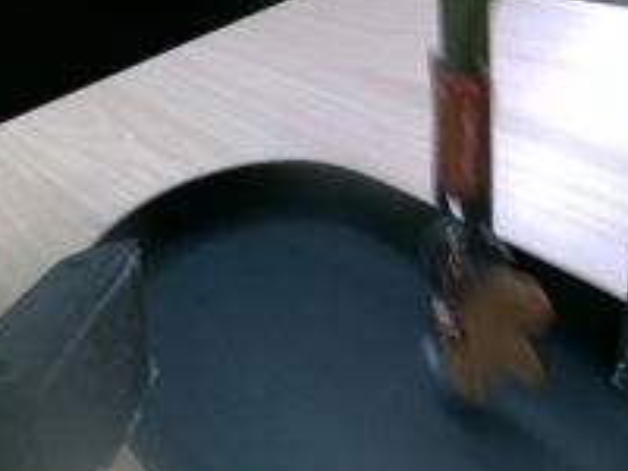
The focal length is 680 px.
Q: What is the distance between the camera and the keychain near [478, 252], in cm?
A: 21.7 cm.
Q: Distance of the spot at pixel [164, 447] from the lens, in cm?
A: 25.1 cm.
Q: i need the depth for the spot at pixel [271, 299]
Measure in cm.
A: 30.9 cm.
Q: I need the actual distance from the keychain near [478, 252] to the spot at pixel [211, 456], not the on-screen one. Measure in cm.
A: 11.9 cm.
Q: I'd like the distance from the camera to the spot at pixel [582, 142]. Measure in cm.
A: 37.2 cm.
Q: I need to know if the spot at pixel [368, 20] is closer than 20 cm to the camera. (Y/N)
A: N.
Q: How far does the spot at pixel [343, 444] sit from the spot at pixel [164, 447], in cm?
A: 6.6 cm.
